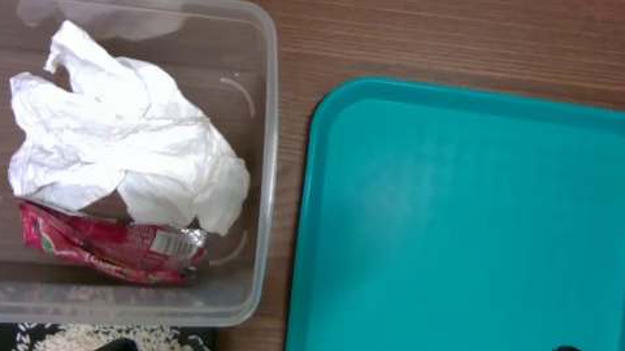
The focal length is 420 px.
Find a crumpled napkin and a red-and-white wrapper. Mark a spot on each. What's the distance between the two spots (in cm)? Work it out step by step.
Crumpled napkin: at (125, 134), depth ≈ 29.3 cm
Red-and-white wrapper: at (112, 243), depth ≈ 30.7 cm
Gap in the image plane ≈ 7.9 cm
Depth gap = 30.7 − 29.3 = 1.4 cm
Total distance = √(gap in the image plane² + depth gap²) = √(7.9² + 1.4²) = 8.0 cm
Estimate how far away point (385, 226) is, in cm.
34.5
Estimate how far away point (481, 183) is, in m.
0.352
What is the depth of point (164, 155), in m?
0.299
